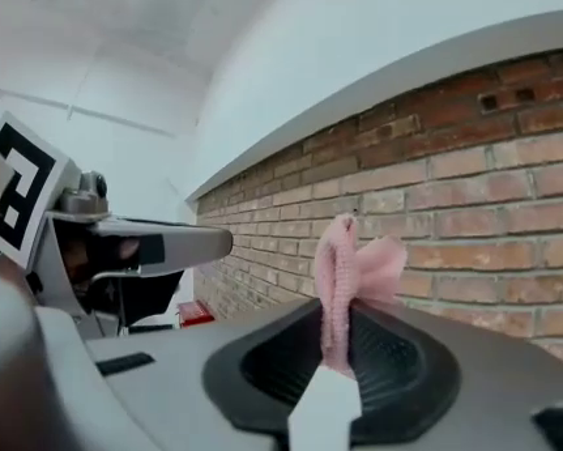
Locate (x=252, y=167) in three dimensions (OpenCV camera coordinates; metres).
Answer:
(-0.154, -0.291, 1.007)

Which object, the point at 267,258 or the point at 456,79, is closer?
the point at 456,79

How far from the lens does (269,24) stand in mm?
840

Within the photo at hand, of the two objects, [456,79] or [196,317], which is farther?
[196,317]

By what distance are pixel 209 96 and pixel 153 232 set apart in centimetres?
244.1

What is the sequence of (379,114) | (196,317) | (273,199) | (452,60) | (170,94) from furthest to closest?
(170,94)
(196,317)
(273,199)
(379,114)
(452,60)

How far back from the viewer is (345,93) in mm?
348

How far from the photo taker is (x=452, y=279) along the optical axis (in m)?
0.261

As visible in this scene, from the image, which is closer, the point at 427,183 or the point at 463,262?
the point at 463,262

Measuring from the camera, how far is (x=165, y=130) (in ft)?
6.585

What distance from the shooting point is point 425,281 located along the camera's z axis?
305 mm

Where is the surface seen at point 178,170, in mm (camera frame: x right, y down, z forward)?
(-1149, -565, 2099)

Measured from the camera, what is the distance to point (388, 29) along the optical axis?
23.6 centimetres

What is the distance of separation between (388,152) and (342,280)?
0.402 metres

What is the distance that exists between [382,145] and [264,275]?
2.100 feet

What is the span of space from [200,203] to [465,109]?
7.189 feet

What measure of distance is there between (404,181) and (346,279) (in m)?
0.355

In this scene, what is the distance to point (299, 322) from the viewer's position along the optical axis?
0.087 meters

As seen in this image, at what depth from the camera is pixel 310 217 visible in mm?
600

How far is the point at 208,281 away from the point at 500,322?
5.399 ft

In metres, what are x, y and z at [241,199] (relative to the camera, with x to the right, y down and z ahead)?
(-0.223, -0.139, 1.095)

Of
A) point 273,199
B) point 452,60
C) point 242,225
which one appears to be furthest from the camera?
point 242,225

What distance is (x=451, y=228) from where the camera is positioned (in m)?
0.268
